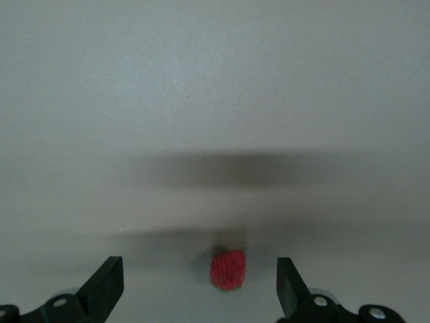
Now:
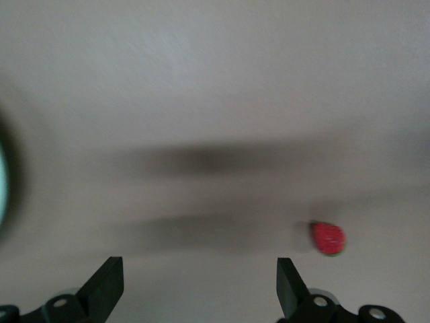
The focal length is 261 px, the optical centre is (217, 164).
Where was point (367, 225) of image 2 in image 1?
[263, 264]
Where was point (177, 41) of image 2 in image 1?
[24, 40]
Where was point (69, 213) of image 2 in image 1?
out of view
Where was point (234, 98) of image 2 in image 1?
[92, 107]
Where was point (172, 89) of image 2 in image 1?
[22, 94]
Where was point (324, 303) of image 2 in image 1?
on the gripper
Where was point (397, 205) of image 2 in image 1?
[300, 243]
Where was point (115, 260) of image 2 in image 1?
on the gripper
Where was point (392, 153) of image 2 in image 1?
[290, 180]
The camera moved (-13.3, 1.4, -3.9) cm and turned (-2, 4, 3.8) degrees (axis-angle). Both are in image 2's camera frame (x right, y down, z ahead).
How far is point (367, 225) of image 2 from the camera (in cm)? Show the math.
In image 1: (263, 264)
Lens distortion: small
Corrected for the turn = (263, 264) rotated by (2, -4, -3.8) degrees = (250, 250)
Shift in x = 250 − 367 = -117 px
Pixels from centre = 250 − 217 = 33 px
Depth = (focal length × move right − pixels from centre × move ahead) / shift = (261 × (-13.3) − 33 × (-3.9)) / (-117) = (-3471.3 − (-128.7)) / (-117) = -3342.6 / (-117) = 28.6 cm
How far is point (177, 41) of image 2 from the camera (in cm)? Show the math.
In image 1: (24, 40)
Lens distortion: small
Corrected for the turn = (24, 40) rotated by (2, -4, -3.8) degrees = (-18, 36)
Shift in x = -18 − 177 = -195 px
Pixels from centre = -18 − 217 = -235 px
Depth = (focal length × move right − pixels from centre × move ahead) / shift = (261 × (-13.3) − (-235) × (-3.9)) / (-195) = (-3471.3 − 916.5) / (-195) = -4387.8 / (-195) = 22.5 cm
